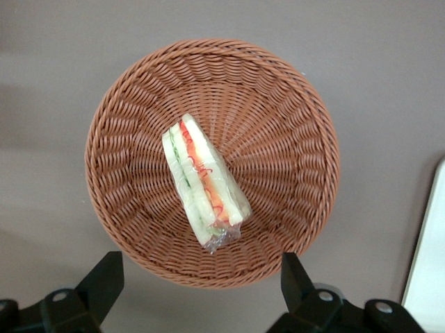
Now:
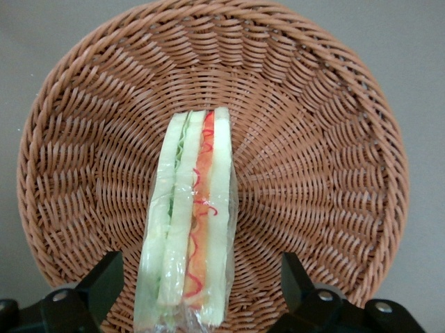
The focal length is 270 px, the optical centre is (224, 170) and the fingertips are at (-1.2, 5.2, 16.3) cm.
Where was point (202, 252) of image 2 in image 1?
[214, 192]
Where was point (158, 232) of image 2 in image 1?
[187, 197]
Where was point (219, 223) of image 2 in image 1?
[216, 174]
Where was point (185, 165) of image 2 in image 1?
[182, 157]
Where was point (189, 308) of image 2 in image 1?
[222, 221]
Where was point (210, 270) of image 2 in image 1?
[223, 198]
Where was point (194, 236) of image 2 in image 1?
[206, 188]
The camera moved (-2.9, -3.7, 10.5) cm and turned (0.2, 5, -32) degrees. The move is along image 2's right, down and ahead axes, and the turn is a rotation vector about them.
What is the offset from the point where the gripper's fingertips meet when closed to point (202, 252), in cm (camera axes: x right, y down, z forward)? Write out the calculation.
Match in image 1: (214, 192)
Lens distortion: small
Without the rotation = (214, 192) rotated by (-0.2, -5, 32) degrees = (181, 178)
Disparity in y = 178 - 252 = -74 px
Pixels from centre = 178 - 170 = 8 px
Depth = (focal length * move down - pixels from centre * move ahead) / disparity = (270 * (-3.7) - 8 * 10.5) / (-74) = (-999 - 84) / (-74) = -1083 / (-74) = 14.6 cm
Right of the camera = (x - centre x) * depth / focal length = (202 - 224) * 14.6 / 270 = -1.2 cm
Down from the camera = (y - centre y) * depth / focal length = (252 - 170) * 14.6 / 270 = 4.4 cm
Offset = (right, down, depth) - fingertips = (-1.2, 4.4, 14.6) - (-1.2, 5.2, 16.3) = (0.0, -0.8, -1.7) cm
Is that point where the fingertips would close? maybe
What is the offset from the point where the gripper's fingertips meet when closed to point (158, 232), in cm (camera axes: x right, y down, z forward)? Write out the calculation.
Match in image 1: (187, 197)
Lens distortion: small
Without the rotation = (187, 197) rotated by (-0.2, -5, 32) degrees = (155, 168)
Disparity in y = 168 - 232 = -64 px
Pixels from centre = 168 - 170 = -2 px
Depth = (focal length * move down - pixels from centre * move ahead) / disparity = (270 * (-3.7) - (-2) * 10.5) / (-64) = (-999 - (-21)) / (-64) = -978 / (-64) = 15.3 cm
Right of the camera = (x - centre x) * depth / focal length = (158 - 224) * 15.3 / 270 = -3.7 cm
Down from the camera = (y - centre y) * depth / focal length = (232 - 170) * 15.3 / 270 = 3.5 cm
Offset = (right, down, depth) - fingertips = (-3.7, 3.5, 15.3) - (-1.2, 5.2, 16.3) = (-2.5, -1.7, -1.0) cm
Is that point where the fingertips would close? no
